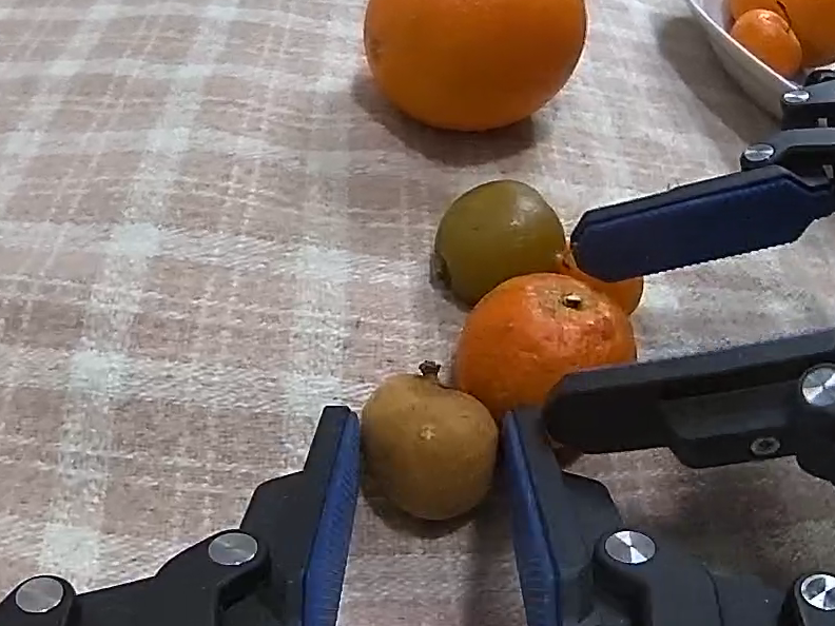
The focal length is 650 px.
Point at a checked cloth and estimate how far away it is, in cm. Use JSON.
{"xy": [23, 191], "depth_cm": 15.3}
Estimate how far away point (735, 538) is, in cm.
13.2
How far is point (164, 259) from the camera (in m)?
0.149
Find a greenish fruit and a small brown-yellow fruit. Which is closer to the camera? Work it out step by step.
Greenish fruit: pixel (501, 238), depth ≈ 15.3 cm
Small brown-yellow fruit: pixel (429, 453), depth ≈ 11.3 cm
Depths: 11.3 < 15.3
Closer: small brown-yellow fruit
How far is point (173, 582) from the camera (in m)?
0.069
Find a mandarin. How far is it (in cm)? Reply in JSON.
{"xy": [544, 344], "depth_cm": 12.3}
